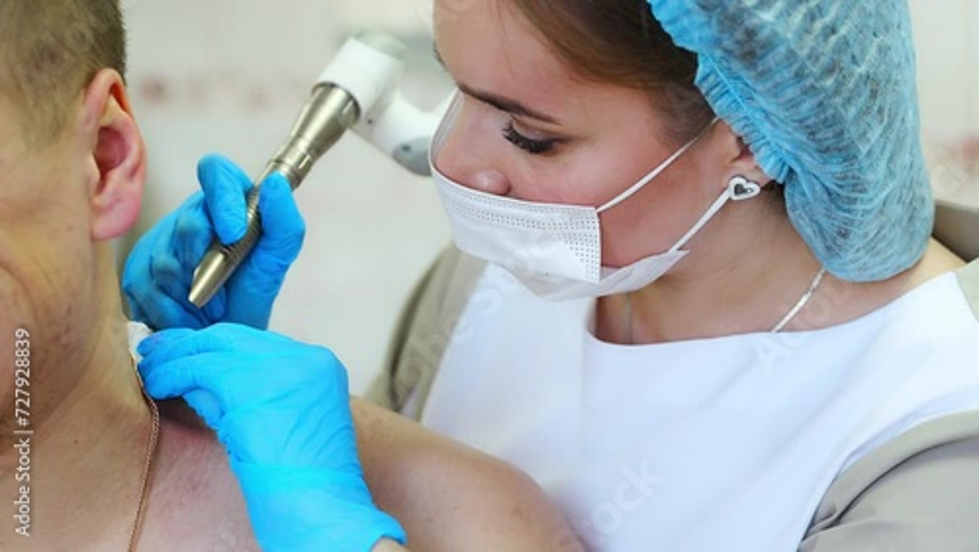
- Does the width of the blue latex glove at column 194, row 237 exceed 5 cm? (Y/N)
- Y
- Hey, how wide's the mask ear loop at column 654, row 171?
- Roughly 0.4 cm
